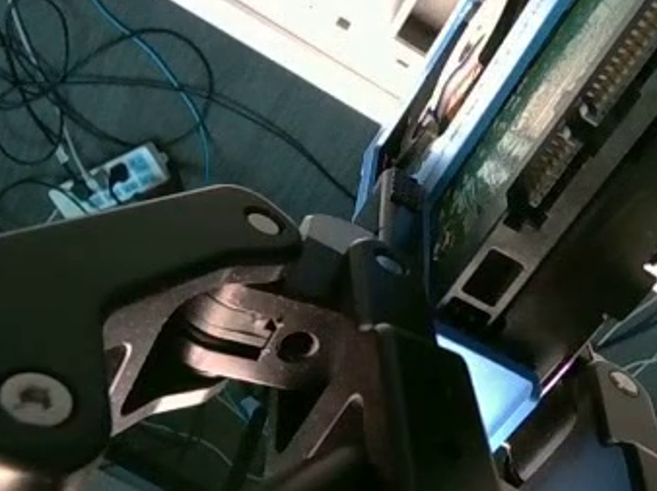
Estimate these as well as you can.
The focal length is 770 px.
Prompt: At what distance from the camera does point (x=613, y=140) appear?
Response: 0.117 metres

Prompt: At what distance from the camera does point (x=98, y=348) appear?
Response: 0.079 metres

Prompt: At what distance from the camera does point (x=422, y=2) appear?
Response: 0.423 metres

